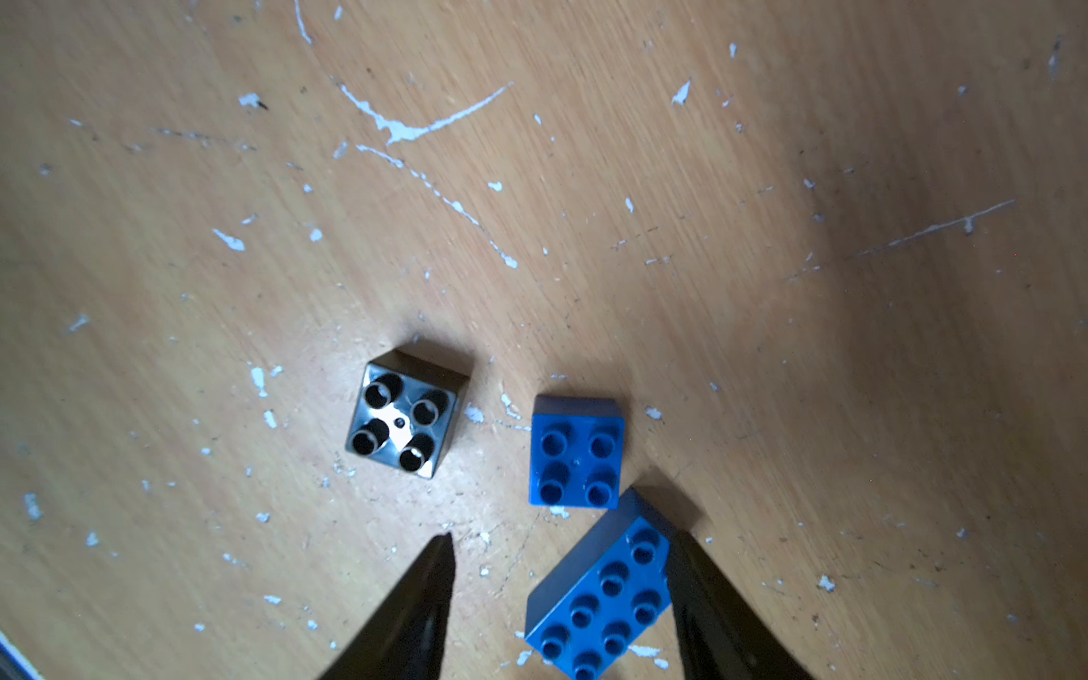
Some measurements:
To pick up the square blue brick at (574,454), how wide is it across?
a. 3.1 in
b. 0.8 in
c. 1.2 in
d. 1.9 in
c
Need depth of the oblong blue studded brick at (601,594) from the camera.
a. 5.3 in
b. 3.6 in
a
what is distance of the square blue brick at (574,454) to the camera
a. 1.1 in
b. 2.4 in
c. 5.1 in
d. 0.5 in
c
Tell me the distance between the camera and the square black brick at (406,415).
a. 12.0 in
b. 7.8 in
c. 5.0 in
c
